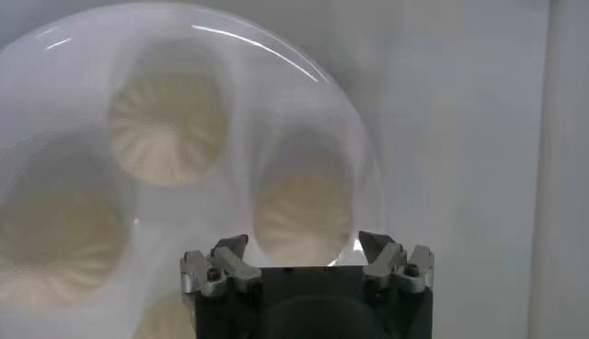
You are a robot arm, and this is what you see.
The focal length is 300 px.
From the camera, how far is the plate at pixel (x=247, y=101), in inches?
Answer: 9.5 in
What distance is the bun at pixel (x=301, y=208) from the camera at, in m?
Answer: 0.252 m
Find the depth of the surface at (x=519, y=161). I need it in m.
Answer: 0.325 m
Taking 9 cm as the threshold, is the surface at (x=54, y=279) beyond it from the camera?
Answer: yes
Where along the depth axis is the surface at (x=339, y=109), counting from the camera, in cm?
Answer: 24.8 cm
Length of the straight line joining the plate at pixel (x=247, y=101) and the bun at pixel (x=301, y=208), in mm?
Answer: 97 mm
